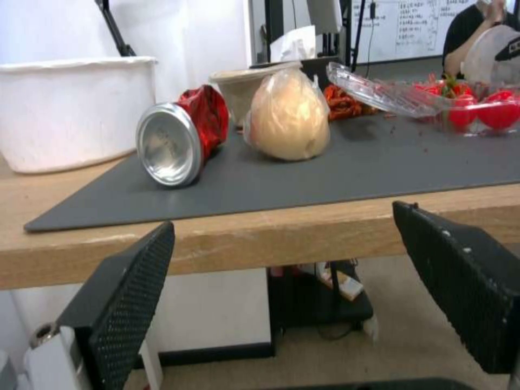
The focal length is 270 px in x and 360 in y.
(1) Compared to 2 inches, is the beige bun wider?
Solution: yes
(2) Say the depth of the beige bun.
Solution: 9.5 inches
